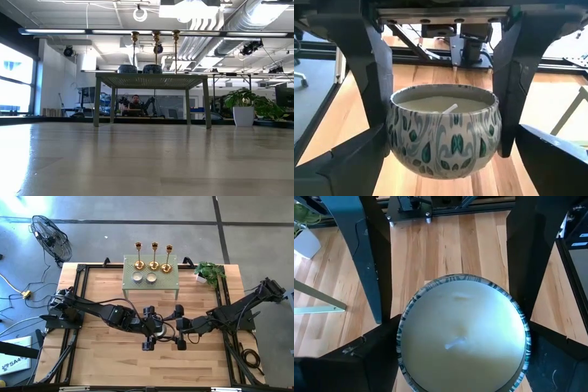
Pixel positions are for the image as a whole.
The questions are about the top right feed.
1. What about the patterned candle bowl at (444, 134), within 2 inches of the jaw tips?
yes
